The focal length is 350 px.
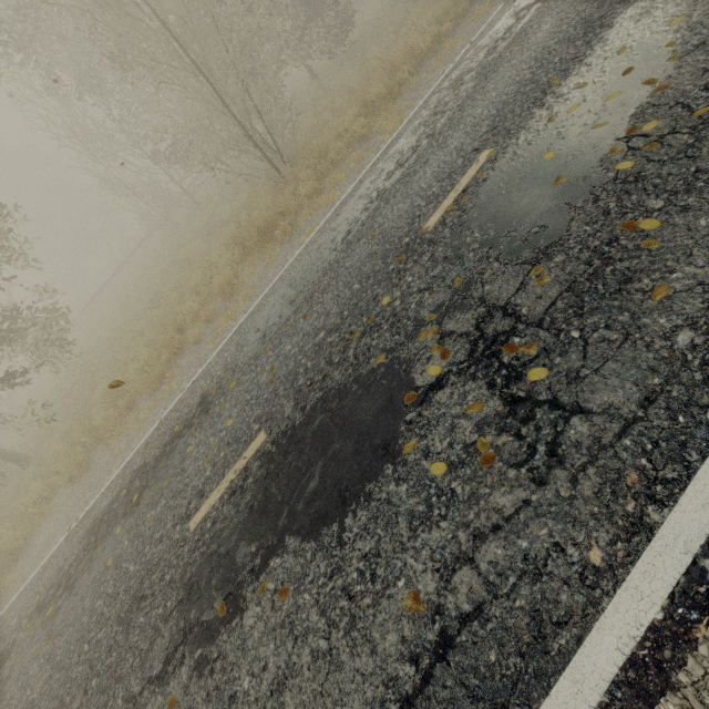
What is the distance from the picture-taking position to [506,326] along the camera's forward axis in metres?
3.26

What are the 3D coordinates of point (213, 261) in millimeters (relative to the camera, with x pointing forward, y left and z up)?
(11383, 4535, 2970)

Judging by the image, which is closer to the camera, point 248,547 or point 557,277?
point 557,277

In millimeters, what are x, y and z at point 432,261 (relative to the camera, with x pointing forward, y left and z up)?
(4410, -972, 1151)

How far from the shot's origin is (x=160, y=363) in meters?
9.16

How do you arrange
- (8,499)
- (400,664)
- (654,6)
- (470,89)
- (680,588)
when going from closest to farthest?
(680,588) < (400,664) < (654,6) < (470,89) < (8,499)

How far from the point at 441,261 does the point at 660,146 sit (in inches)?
87.0

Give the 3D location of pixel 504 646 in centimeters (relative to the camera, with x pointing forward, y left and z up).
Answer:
(212, -90, -174)

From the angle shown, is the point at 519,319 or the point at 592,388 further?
the point at 519,319

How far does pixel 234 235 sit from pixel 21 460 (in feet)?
36.8

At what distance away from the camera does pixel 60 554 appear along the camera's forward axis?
6.76 metres

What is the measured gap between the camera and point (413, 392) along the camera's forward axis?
3.47m

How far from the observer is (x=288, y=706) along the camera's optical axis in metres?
2.65

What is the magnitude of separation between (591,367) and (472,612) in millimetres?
1897

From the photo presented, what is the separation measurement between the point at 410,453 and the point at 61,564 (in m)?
7.29

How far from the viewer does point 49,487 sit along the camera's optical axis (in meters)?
9.73

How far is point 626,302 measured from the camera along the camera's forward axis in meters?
2.74

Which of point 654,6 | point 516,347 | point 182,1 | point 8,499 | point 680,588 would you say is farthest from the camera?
point 8,499

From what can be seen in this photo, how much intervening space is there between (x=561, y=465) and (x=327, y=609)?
2.13 meters

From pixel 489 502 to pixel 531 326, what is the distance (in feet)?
5.05

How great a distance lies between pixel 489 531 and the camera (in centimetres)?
248

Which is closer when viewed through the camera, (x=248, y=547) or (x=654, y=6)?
(x=248, y=547)

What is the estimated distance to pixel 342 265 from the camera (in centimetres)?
588
